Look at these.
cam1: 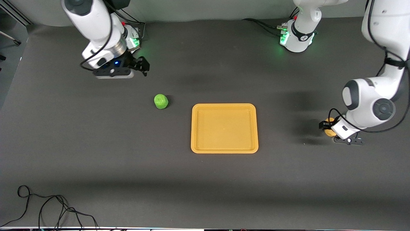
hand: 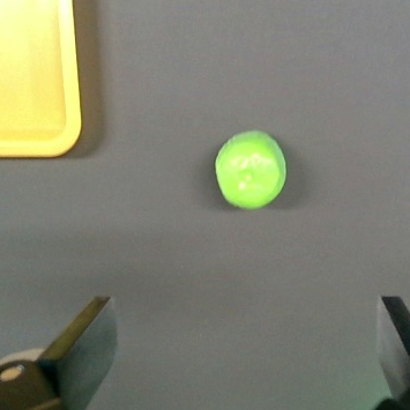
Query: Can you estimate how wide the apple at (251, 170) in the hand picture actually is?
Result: 68 millimeters
